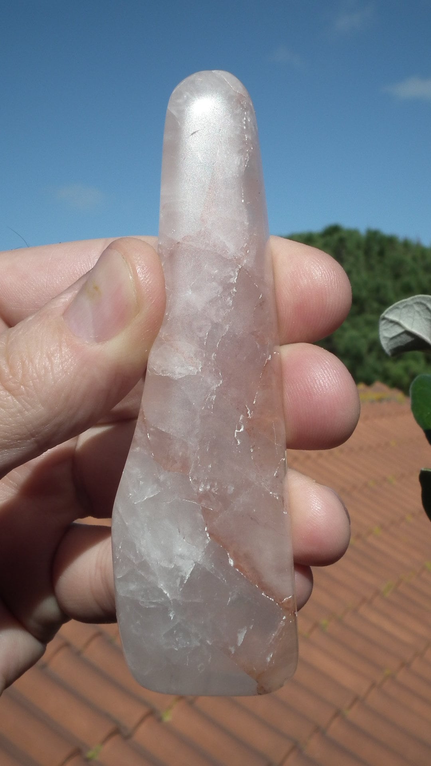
(1) Figure out the length of the polished quartz crystal at column 208, row 425. [cm] Roughly is fine. Number only.
Solution: 11
